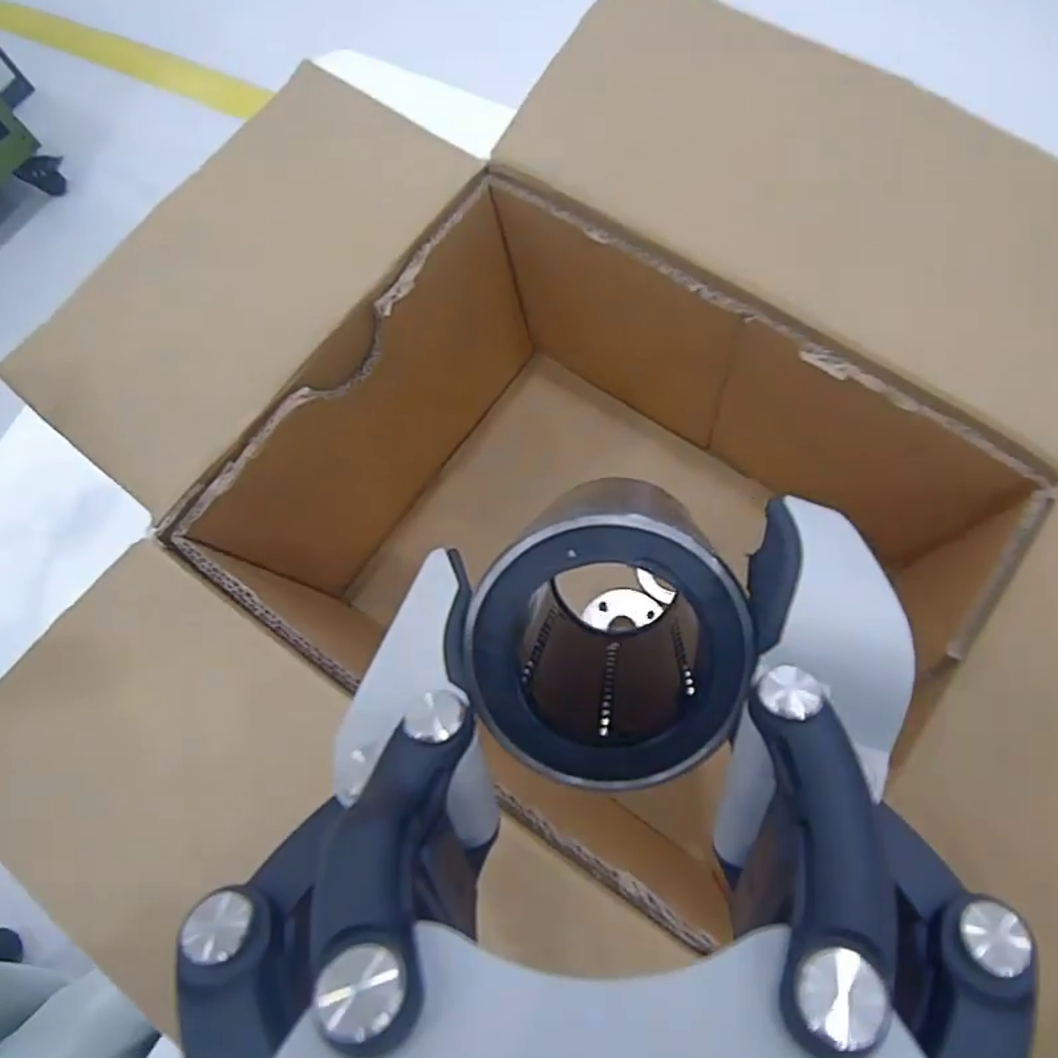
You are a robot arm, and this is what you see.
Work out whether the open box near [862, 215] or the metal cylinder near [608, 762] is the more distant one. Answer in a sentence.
Between the open box near [862, 215] and the metal cylinder near [608, 762], the one lying at greater depth is the open box.

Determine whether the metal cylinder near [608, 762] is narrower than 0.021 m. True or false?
false

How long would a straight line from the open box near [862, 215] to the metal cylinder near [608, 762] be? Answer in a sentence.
The actual distance between the open box near [862, 215] and the metal cylinder near [608, 762] is close to 277 mm.

